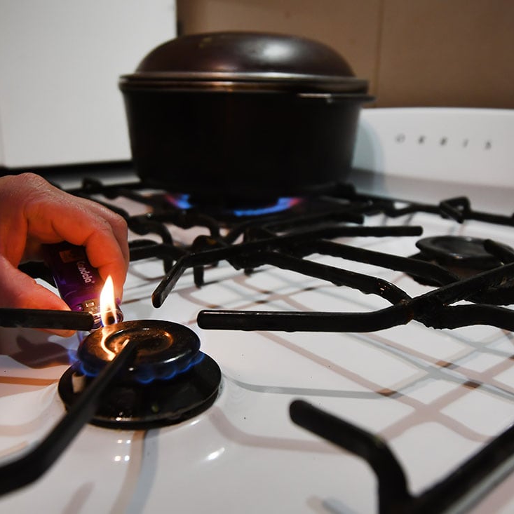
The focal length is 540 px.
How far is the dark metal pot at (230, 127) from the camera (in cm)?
62.9
